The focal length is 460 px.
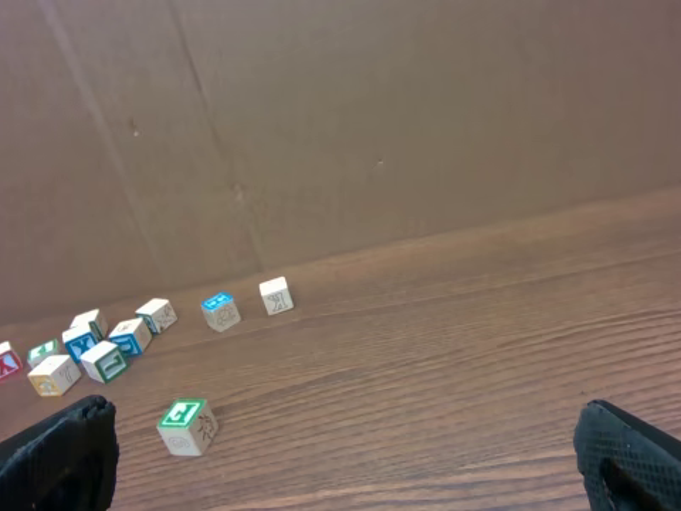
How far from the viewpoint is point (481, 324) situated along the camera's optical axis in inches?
16.55

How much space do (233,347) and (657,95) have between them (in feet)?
1.863

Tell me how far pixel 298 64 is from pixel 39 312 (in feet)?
1.807

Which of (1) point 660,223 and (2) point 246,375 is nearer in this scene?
(2) point 246,375

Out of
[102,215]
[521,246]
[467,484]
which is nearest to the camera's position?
[467,484]

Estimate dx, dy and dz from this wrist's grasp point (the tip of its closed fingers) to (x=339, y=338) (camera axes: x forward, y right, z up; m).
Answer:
(0.361, -0.003, -0.047)

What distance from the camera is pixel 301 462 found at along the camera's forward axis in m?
0.330

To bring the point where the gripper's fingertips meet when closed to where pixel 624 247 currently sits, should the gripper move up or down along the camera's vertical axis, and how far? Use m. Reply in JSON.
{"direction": "up", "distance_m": 0.043}

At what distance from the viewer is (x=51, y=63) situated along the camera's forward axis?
0.554m

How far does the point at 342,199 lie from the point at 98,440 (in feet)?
1.742

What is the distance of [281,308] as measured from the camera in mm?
526

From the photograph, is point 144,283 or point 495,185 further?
point 144,283

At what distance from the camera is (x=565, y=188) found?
0.582 m

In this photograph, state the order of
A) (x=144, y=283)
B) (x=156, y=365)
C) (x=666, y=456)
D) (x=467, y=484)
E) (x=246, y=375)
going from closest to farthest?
(x=666, y=456) → (x=467, y=484) → (x=246, y=375) → (x=156, y=365) → (x=144, y=283)

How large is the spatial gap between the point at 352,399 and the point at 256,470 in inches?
3.55

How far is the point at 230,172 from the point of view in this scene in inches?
23.60

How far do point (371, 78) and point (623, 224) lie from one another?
1.112ft

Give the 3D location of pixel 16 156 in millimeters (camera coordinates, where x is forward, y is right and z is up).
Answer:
(609, -422, 129)

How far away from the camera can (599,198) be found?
1.927ft

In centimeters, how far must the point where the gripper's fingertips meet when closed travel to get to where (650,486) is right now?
5.2

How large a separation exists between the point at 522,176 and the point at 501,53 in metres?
0.152

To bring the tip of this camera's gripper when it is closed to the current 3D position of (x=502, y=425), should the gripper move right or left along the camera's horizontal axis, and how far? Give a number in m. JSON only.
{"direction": "right", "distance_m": 0.109}

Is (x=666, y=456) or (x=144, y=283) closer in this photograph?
(x=666, y=456)

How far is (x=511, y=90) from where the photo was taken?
0.535 m

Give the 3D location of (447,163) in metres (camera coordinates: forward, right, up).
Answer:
(0.577, 0.136, 0.116)

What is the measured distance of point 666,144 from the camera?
549 mm

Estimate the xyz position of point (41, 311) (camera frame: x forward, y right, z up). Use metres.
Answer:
(0.719, -0.458, -0.086)
